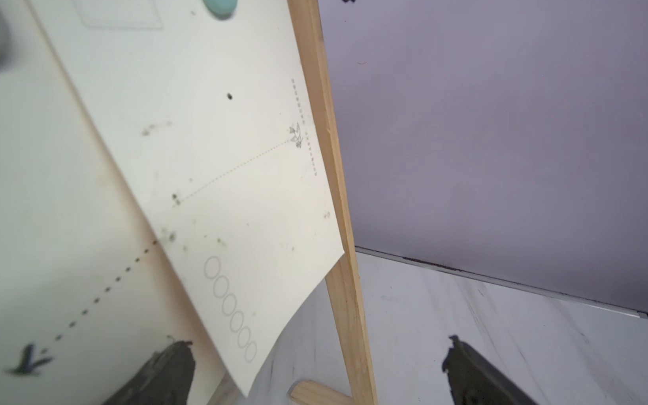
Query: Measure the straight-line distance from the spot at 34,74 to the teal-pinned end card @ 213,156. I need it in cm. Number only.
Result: 4.9
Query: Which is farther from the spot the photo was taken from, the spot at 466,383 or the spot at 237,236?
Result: spot at 237,236
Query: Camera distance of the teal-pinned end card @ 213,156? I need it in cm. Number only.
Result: 10.2
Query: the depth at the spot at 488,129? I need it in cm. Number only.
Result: 45.5
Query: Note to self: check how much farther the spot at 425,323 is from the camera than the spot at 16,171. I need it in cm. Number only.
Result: 39.6
